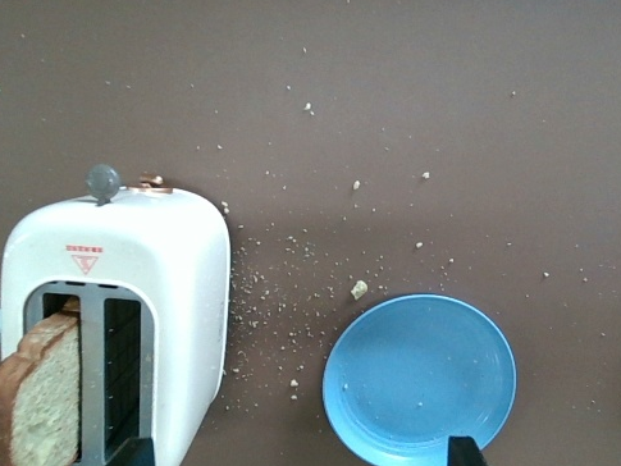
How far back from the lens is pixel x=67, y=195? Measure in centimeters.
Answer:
Approximately 48.7 centimeters.
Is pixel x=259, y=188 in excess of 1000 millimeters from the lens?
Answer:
No.
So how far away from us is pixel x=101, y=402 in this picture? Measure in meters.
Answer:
Its depth is about 0.354 meters.
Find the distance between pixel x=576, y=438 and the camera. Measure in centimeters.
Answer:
52.2 centimeters from the camera.
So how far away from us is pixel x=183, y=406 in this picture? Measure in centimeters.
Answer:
I'd say 36.2 centimeters.
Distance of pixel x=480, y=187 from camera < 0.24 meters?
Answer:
No.
